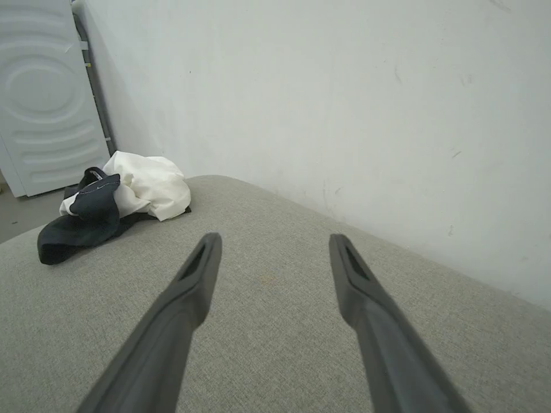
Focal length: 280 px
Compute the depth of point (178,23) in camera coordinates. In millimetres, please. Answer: 805 millimetres
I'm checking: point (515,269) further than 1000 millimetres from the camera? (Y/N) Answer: N
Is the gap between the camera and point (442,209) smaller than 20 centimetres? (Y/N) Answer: N
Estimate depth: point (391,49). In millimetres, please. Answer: 439 millimetres
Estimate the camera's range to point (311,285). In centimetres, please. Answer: 32.2 centimetres
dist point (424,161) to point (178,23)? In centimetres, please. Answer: 77.4 centimetres
